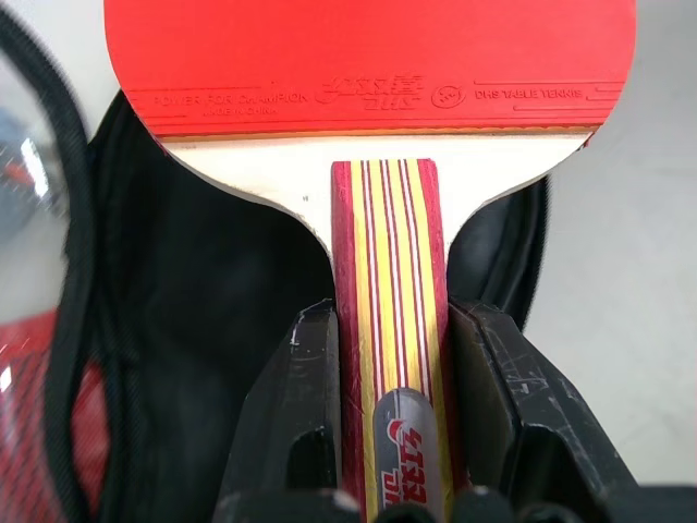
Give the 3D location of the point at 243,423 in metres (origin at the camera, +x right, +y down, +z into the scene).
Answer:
(-0.016, 0.024, 0.063)

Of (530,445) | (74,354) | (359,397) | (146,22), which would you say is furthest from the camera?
(74,354)

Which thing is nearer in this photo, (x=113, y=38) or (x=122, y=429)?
(x=113, y=38)

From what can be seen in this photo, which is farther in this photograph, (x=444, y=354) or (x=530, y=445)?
(x=444, y=354)

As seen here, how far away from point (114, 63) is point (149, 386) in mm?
105

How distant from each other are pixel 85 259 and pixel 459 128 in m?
0.136

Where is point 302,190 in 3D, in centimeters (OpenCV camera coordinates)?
(-1.2, -1.8, 10.6)

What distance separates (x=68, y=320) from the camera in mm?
149

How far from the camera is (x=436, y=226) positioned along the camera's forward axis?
0.099m

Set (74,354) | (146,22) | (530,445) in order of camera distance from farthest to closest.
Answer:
1. (74,354)
2. (146,22)
3. (530,445)

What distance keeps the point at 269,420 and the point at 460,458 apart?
0.136 feet

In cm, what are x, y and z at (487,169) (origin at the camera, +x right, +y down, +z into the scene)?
(3.4, -2.4, 10.7)

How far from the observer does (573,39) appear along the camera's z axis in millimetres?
110

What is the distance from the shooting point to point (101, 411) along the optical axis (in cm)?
14.7

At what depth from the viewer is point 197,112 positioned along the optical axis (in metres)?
0.107

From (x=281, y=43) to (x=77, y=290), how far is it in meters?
0.113

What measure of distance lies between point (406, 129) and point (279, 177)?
34mm

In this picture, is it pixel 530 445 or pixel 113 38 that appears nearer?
pixel 530 445

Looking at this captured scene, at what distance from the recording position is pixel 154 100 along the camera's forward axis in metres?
0.108

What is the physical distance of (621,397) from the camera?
0.156 metres

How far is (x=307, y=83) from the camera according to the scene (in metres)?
0.108

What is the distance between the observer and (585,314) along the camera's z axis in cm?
16.3

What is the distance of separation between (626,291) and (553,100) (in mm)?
94
